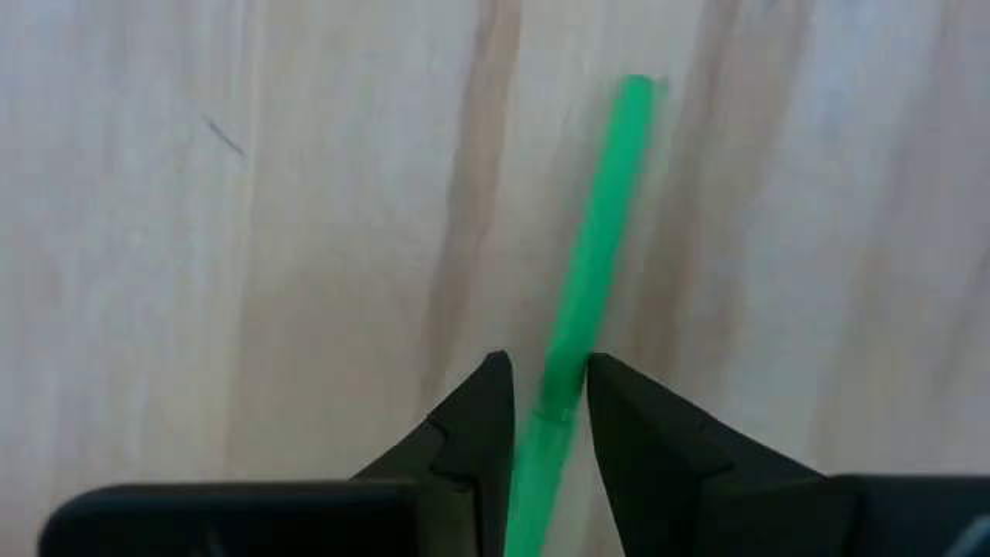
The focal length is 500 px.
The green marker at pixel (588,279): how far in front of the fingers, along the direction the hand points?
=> 0.3 in
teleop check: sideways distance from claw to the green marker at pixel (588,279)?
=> 0.4 in right
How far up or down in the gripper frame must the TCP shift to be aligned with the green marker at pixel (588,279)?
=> 0.7 in up
